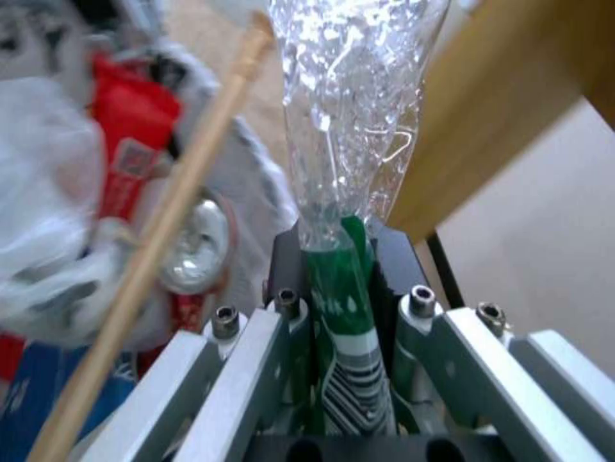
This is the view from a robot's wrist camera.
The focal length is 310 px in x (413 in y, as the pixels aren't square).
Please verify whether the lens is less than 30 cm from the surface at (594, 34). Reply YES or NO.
NO.
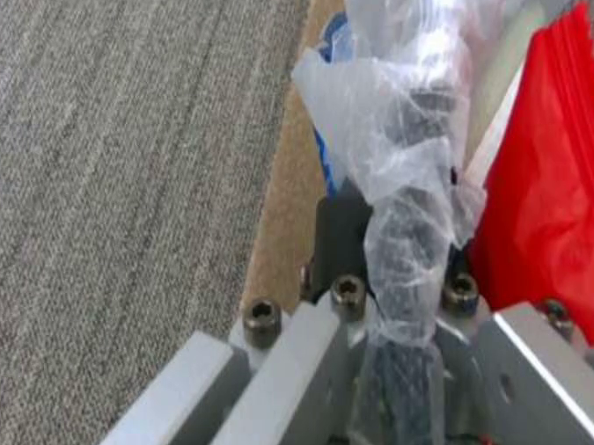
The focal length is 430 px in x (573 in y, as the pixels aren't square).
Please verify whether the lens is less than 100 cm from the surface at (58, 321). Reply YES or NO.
YES.
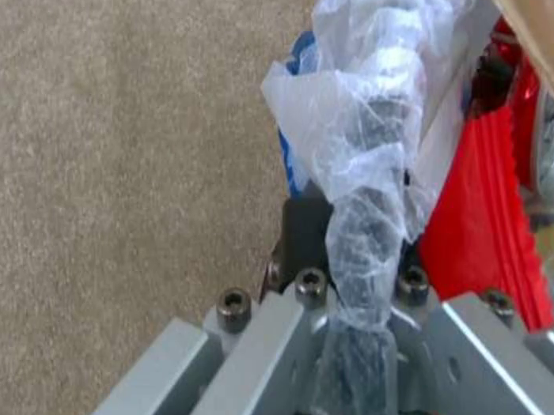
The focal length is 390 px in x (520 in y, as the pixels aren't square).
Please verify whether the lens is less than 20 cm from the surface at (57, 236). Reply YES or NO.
NO.
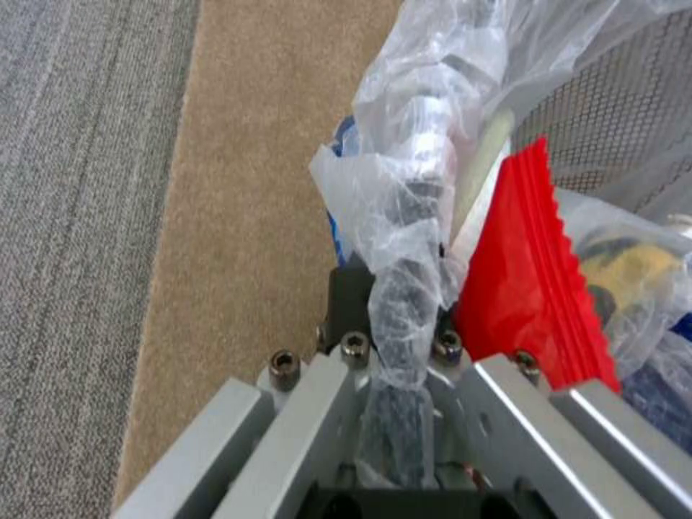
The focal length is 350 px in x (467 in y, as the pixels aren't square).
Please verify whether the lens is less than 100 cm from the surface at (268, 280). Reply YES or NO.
YES.
